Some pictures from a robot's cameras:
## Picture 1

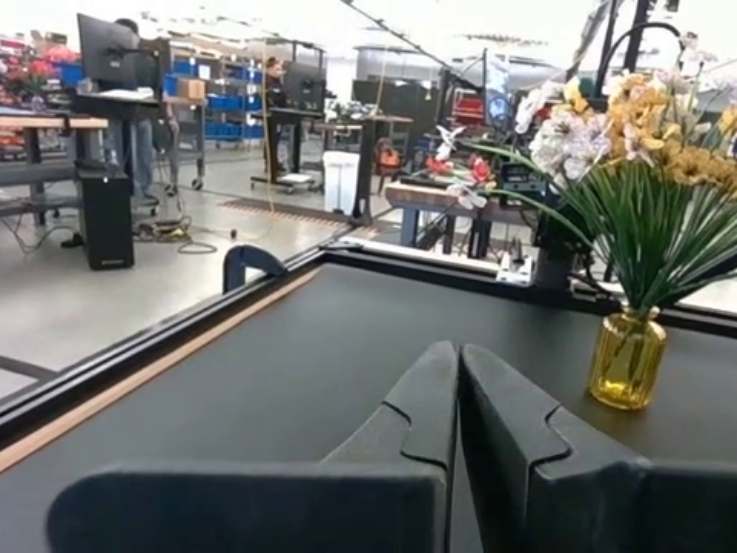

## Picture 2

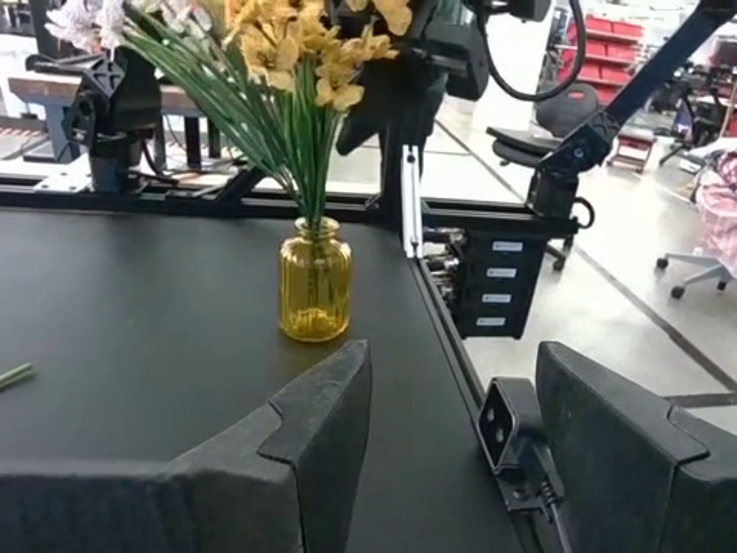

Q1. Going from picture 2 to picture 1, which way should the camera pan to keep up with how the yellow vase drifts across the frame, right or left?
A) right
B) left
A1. A

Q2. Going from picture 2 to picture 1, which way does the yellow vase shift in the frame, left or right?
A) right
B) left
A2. A

